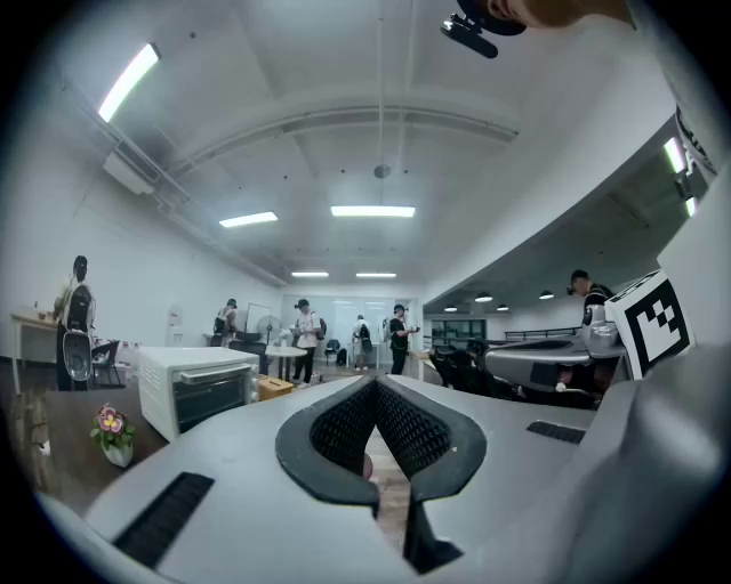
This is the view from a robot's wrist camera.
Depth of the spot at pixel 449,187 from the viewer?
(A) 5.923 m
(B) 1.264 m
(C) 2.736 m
(C) 2.736 m
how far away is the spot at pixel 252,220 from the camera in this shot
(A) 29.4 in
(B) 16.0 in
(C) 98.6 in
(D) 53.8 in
(C) 98.6 in
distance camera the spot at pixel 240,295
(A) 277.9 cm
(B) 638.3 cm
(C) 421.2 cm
(C) 421.2 cm
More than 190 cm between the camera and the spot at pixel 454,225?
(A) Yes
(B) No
(A) Yes
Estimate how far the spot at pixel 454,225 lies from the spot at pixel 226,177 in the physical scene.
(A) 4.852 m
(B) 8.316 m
(A) 4.852 m
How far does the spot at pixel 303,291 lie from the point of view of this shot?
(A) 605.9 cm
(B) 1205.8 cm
(A) 605.9 cm
